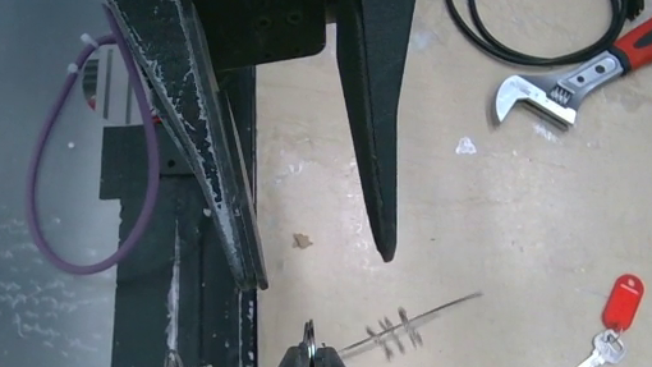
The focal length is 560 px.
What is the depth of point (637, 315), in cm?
43.9
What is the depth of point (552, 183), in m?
0.47
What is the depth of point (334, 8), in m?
0.17
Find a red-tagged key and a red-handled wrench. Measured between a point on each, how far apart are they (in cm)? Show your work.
Red-tagged key: pixel (628, 290), depth: about 44.1 cm
Red-handled wrench: pixel (552, 92), depth: about 47.7 cm
Gap across the image: about 17.4 cm
Depth gap = 47.7 - 44.1 = 3.6 cm
Distance = sqrt(gap across the image^2 + depth gap^2) = sqrt(17.4^2 + 3.6^2) = 17.8 cm
